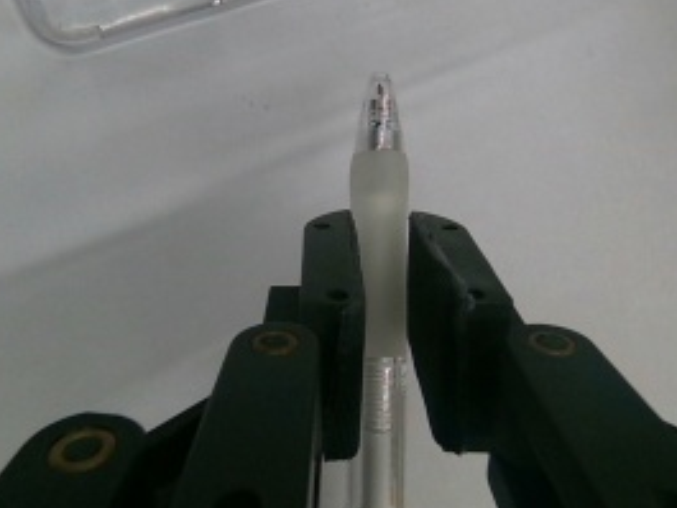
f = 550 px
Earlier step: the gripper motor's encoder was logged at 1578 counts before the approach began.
Which one's further back, the point at (95, 297) or the point at (601, 26)?

The point at (601, 26) is more distant.

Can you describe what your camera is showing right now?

My two dark gripper fingers are on either side of a clear pen with a frosted, pale grip, its tip pointing away from me. The surface beneath is plain and whitish, with a soft shadow across it. Part of a clear, plastic-looking object with a rounded corner shows at the top left.

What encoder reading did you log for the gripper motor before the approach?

1578 counts

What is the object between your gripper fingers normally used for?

It is normally used for writing.

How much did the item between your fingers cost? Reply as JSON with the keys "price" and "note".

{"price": null, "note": "I can't tell the price from the image."}

Range to the pen near (381, 192)? I need it in inches.

Looks like 4 inches.

please estimate depth for the point at (374, 44)
I need it in inches.

The depth is 6 inches.

Find the distance between the point at (39, 470) and the camera. I need it in inches.

Looks like 2 inches.

